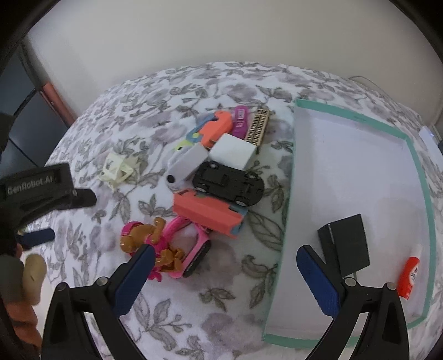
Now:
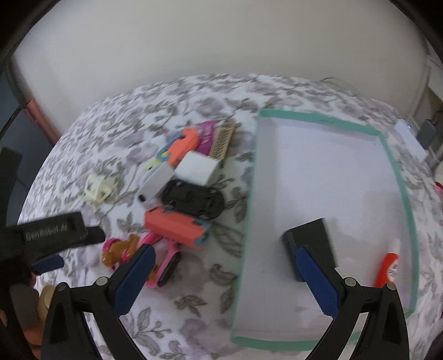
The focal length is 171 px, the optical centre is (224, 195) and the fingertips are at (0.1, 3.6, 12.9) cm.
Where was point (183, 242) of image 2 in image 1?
[216, 229]
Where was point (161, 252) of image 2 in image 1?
[189, 238]
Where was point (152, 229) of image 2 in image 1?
[181, 213]
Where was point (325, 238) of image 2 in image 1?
[363, 234]
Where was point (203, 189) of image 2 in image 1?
[240, 173]
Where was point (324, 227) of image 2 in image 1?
[362, 223]
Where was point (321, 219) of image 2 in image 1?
[359, 215]
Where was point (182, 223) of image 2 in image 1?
[216, 208]
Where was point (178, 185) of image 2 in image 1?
[213, 168]
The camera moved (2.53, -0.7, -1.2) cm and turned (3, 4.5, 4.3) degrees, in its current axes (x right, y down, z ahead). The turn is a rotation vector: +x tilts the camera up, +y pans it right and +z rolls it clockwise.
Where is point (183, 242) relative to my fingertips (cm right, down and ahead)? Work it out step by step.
Same point in image 1: (216, 229)
Lens distortion: too large to triangulate
Depth ≈ 15.8 cm
Right of the camera ≈ -4.0 cm
Down from the camera ≈ 4.6 cm
From the fingertips = (right, down, depth) − fingertips = (-4.0, 4.6, 15.8) − (0.1, 3.6, 12.9) = (-4.1, 1.0, 2.9) cm
Would the fingertips close on that exact spot? no
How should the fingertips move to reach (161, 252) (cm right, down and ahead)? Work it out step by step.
Same point in image 1: (189, 238)
Lens distortion: too large to triangulate
Depth ≈ 18.3 cm
Right of the camera ≈ -7.4 cm
Down from the camera ≈ 6.7 cm
From the fingertips = (right, down, depth) − fingertips = (-7.4, 6.7, 18.3) − (0.1, 3.6, 12.9) = (-7.5, 3.1, 5.4) cm
Would the fingertips close on that exact spot? no
